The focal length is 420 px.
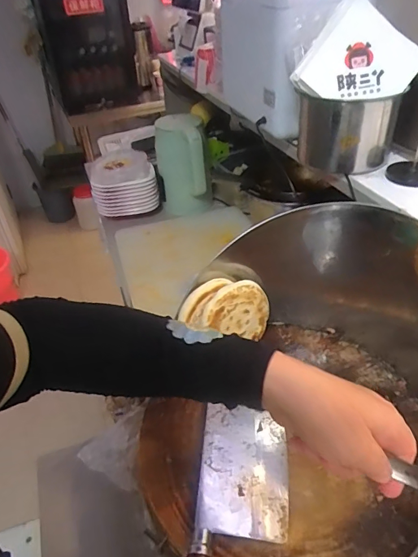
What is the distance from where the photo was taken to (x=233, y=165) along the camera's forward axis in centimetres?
123.2

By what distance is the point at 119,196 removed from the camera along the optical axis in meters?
1.095

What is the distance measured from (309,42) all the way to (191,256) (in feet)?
1.713

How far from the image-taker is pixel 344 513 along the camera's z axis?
46.5cm

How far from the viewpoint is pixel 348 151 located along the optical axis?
60.2cm

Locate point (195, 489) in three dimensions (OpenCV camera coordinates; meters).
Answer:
(-0.015, 0.245, 0.490)

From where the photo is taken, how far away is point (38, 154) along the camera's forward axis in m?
2.200

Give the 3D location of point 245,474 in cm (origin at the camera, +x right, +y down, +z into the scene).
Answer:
(4.3, 23.2, 50.1)

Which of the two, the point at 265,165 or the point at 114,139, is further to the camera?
the point at 114,139

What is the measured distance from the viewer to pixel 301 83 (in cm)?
56.1

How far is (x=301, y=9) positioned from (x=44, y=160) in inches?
75.02

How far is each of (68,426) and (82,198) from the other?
183.2cm

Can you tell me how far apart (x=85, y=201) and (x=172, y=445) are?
208.2 centimetres

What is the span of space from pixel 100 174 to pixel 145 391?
0.847 m

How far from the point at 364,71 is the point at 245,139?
75.6cm

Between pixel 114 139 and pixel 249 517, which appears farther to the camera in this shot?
pixel 114 139

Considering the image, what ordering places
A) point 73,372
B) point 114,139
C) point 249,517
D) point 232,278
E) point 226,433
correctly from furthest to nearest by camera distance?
point 114,139 → point 232,278 → point 226,433 → point 249,517 → point 73,372

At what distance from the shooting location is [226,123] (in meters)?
1.373

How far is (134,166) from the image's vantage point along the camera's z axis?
42.51 inches

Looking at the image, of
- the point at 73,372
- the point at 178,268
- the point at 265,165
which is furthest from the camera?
the point at 265,165

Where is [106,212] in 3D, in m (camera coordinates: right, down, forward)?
(-0.275, -0.177, 1.134)

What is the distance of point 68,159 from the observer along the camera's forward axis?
2250 millimetres

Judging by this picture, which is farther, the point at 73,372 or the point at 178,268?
the point at 178,268
